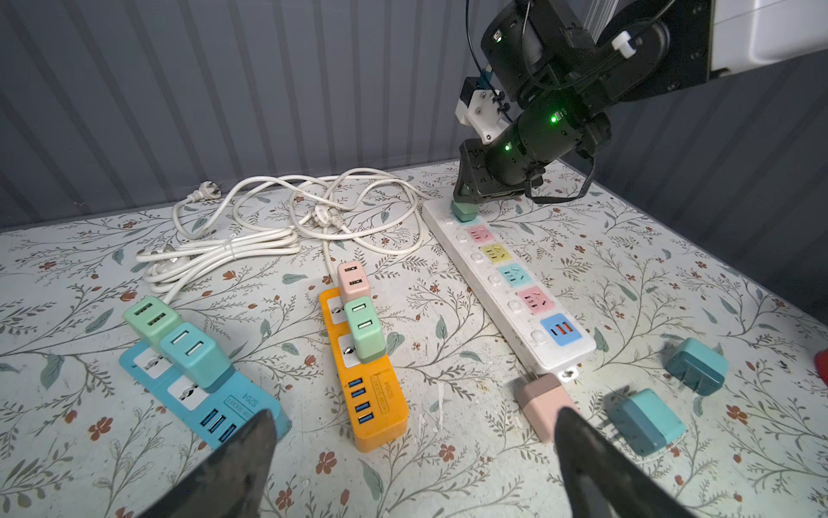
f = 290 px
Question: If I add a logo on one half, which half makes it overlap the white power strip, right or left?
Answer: right

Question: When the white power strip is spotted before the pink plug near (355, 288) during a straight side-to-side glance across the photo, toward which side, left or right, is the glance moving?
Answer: left

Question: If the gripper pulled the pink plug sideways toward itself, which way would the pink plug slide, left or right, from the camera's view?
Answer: right

